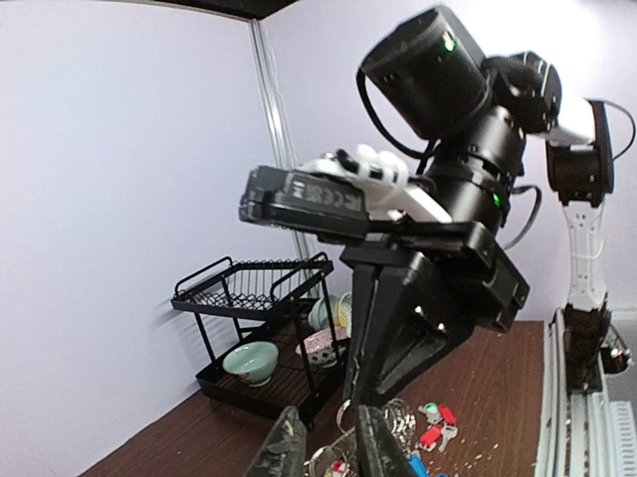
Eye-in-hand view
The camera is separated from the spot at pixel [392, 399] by 7.1 in.
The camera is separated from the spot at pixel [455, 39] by 5.7 in.
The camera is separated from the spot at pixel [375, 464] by 2.5 in.
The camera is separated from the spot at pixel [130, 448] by 20.2 in.
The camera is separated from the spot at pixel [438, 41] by 5.4 in.
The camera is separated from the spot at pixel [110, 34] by 20.6 in.
